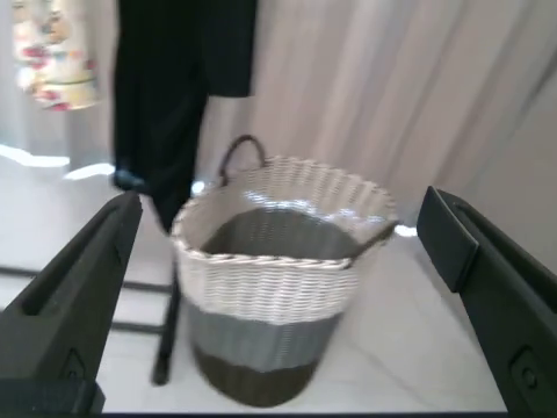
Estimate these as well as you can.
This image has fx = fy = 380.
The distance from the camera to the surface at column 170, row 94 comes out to 0.60 meters.
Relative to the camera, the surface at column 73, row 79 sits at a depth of 0.52 meters.
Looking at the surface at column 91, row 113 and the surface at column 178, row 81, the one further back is the surface at column 91, row 113.
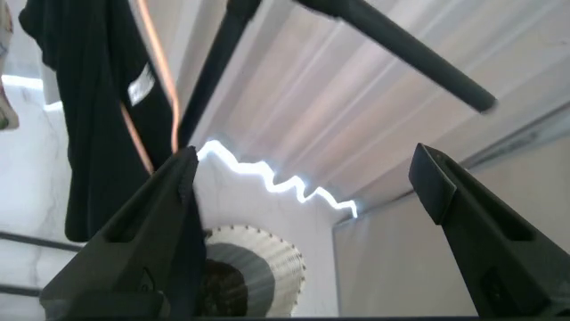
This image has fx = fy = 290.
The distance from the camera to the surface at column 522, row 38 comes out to 0.73 meters.
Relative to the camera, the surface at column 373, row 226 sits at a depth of 1.35 meters.
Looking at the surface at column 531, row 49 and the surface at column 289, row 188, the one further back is the surface at column 289, row 188.
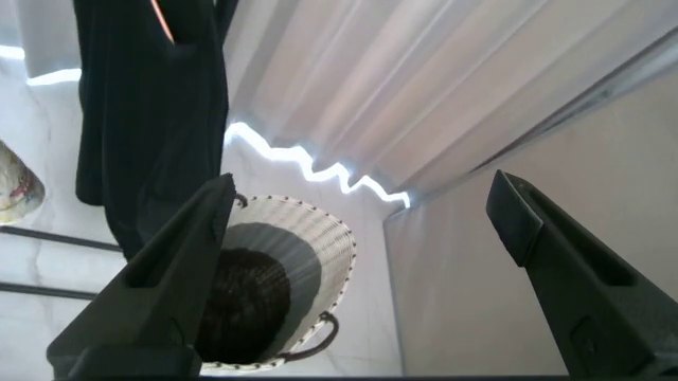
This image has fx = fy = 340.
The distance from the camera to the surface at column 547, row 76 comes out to 1.03 meters.
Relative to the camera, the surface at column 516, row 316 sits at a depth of 1.00 meters.
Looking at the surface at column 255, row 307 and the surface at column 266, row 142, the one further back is the surface at column 266, row 142.
